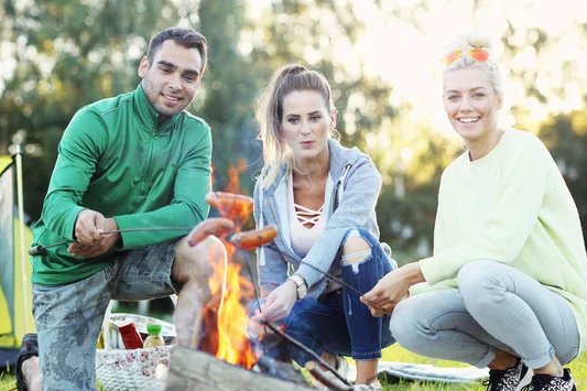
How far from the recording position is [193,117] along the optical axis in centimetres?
366

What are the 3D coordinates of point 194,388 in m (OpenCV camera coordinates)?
(-0.27, 0.53, 2.34)

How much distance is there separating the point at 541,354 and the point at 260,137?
5.40 ft

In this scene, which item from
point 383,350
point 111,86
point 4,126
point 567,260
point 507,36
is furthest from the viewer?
point 507,36

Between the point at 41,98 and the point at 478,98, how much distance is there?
46.9 feet

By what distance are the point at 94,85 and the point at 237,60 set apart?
2.60m

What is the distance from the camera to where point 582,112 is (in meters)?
24.7

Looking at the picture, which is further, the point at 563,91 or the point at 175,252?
the point at 563,91

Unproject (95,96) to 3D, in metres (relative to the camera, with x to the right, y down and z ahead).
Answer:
(-3.50, -1.75, 15.01)

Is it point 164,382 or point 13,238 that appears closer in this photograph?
point 164,382

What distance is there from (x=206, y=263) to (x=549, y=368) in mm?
1337

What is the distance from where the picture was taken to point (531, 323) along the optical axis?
9.46ft

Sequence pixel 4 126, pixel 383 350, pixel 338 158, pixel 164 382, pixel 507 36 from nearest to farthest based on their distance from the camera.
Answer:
pixel 164 382 → pixel 338 158 → pixel 383 350 → pixel 4 126 → pixel 507 36

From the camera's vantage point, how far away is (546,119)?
77.9 feet

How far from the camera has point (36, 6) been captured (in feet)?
61.3

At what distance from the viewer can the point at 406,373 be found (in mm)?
4140

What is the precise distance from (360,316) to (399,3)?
1826cm

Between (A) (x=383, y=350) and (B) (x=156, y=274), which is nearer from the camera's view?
(B) (x=156, y=274)

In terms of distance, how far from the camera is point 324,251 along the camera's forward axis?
3245 mm

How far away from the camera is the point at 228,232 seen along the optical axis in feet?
9.22

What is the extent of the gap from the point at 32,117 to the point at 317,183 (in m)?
13.4

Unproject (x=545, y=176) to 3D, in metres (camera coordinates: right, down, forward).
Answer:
(0.92, -0.07, 3.06)

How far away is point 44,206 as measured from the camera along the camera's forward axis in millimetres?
3374
